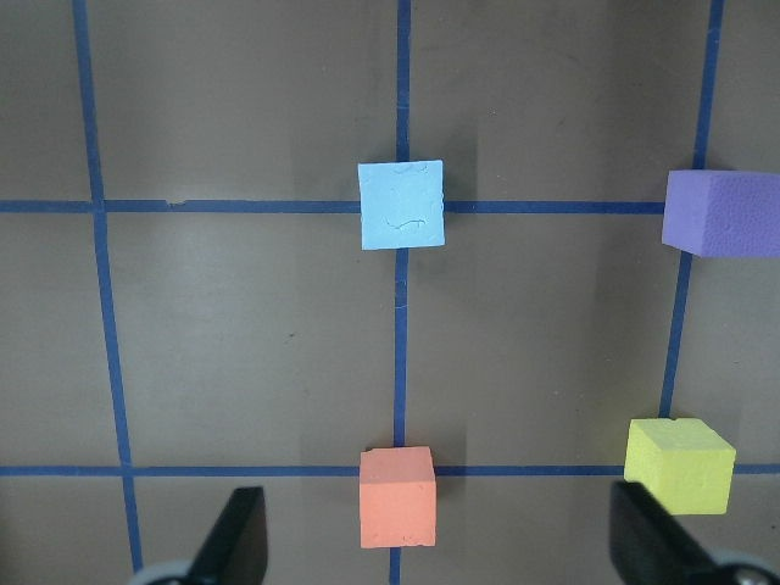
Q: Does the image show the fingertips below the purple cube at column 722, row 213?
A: yes
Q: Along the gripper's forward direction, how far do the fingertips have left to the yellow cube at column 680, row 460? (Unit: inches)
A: approx. 11.2 inches
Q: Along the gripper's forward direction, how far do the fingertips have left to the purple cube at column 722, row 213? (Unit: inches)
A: approx. 10.0 inches
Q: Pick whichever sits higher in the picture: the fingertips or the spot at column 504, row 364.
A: the spot at column 504, row 364
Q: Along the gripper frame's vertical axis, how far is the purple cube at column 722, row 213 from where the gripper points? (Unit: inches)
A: up by 3.4 inches
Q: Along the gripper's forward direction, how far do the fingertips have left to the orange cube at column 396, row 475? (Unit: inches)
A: approx. 11.5 inches
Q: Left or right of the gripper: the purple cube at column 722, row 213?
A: right
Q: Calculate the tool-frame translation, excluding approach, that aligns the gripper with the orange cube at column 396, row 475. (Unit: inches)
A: left by 0.4 inches, down by 4.9 inches
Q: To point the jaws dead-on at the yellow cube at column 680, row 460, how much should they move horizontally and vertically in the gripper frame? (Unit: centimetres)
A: right by 21.8 centimetres, down by 10.8 centimetres
